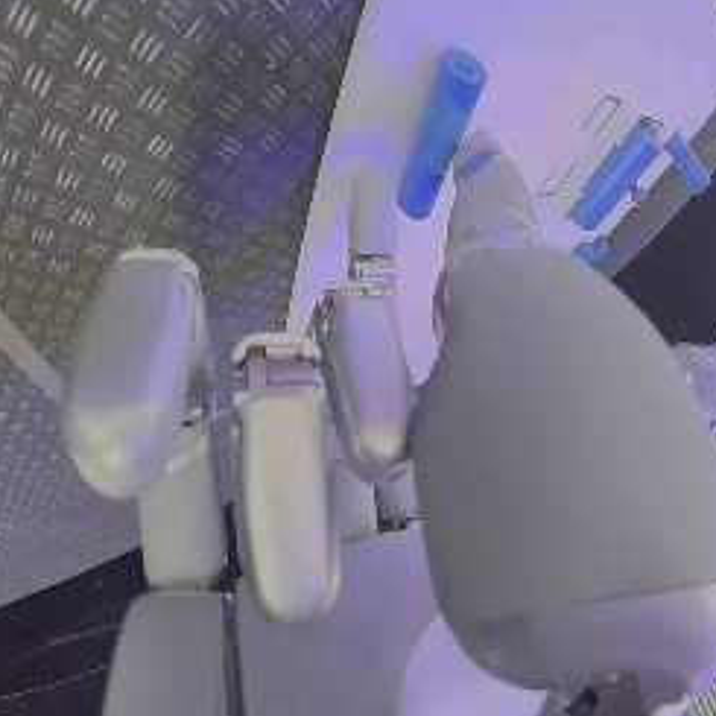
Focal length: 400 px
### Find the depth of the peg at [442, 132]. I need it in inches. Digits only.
4.1

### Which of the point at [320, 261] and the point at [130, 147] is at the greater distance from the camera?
point at [320, 261]

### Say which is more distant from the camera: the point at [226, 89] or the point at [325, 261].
point at [325, 261]

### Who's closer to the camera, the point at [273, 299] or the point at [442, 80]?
point at [442, 80]

